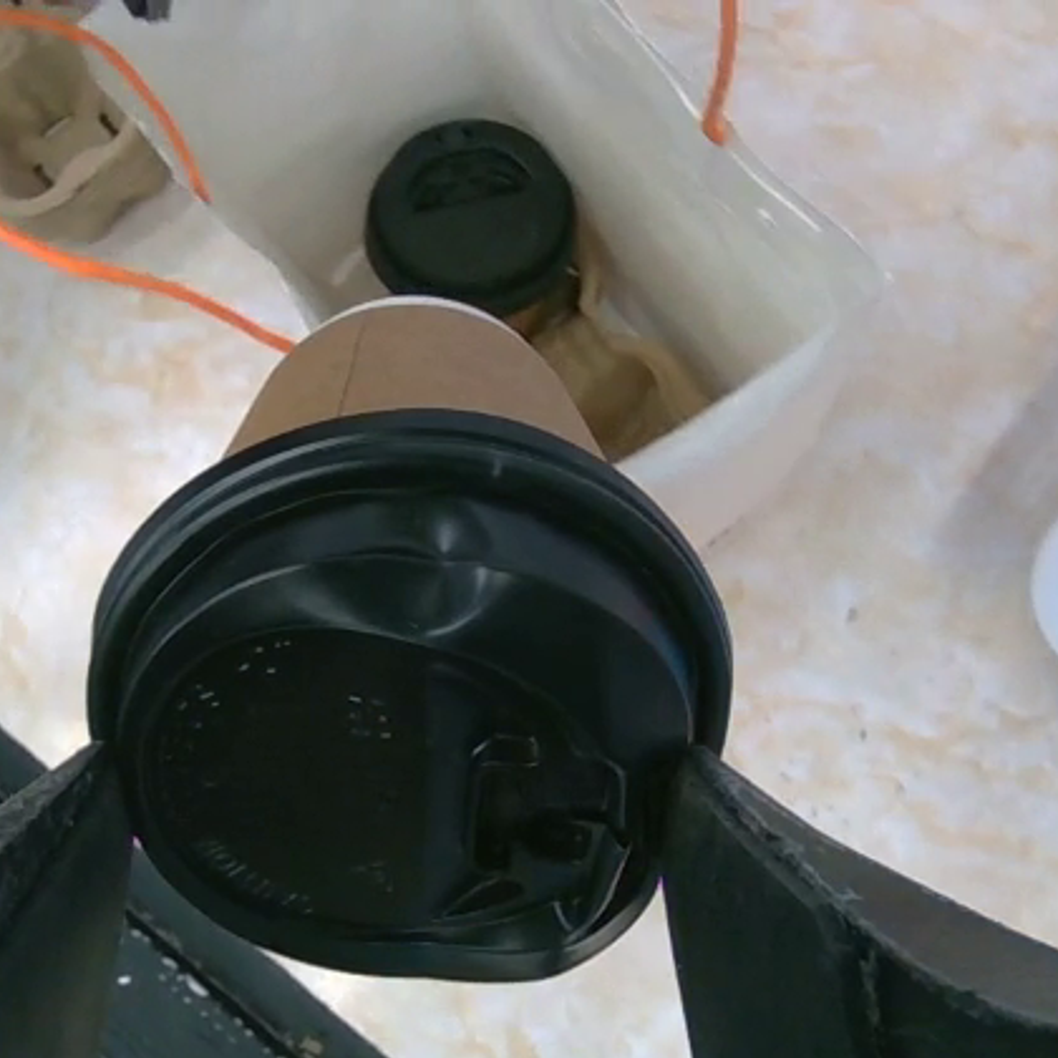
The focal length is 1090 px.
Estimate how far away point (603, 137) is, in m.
0.389
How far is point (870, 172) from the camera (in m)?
0.541
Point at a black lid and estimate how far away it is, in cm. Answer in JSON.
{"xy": [411, 661], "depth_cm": 12.7}
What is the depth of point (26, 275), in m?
0.632
